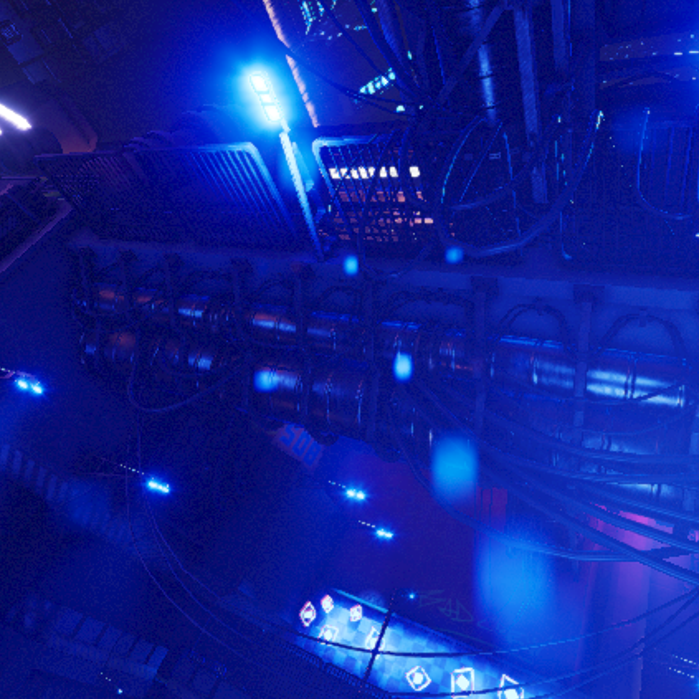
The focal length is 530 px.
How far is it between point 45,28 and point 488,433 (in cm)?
9060

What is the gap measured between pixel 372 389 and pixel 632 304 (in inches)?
178

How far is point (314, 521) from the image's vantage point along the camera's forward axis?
25.9 m

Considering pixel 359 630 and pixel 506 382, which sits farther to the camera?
pixel 359 630

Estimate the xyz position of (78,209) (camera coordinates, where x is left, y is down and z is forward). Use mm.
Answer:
(6286, -3323, 12426)

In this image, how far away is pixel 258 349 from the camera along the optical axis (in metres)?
11.6

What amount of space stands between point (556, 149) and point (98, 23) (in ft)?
308

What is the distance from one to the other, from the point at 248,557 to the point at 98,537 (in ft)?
19.4

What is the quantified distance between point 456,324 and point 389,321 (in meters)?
1.22

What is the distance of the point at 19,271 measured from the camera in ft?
41.8

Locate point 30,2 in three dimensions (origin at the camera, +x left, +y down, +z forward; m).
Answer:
(43.04, -47.20, 70.22)

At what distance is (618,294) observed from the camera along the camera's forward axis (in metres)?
7.09

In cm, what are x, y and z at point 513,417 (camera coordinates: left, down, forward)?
(-270, 108, 866)

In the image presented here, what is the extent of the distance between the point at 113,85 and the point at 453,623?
84.3 m

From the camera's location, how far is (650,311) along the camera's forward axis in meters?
7.18

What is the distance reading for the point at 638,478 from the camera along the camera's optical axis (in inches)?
278

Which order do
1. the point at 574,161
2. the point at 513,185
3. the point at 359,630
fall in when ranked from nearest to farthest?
the point at 513,185 < the point at 574,161 < the point at 359,630

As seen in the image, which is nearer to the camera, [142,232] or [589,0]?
[589,0]

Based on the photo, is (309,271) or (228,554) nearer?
(309,271)

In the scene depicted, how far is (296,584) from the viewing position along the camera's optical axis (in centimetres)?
2530

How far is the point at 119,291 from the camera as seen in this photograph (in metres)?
13.1

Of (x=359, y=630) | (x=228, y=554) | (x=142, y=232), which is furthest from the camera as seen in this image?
(x=359, y=630)

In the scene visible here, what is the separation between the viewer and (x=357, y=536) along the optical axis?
91.3 ft
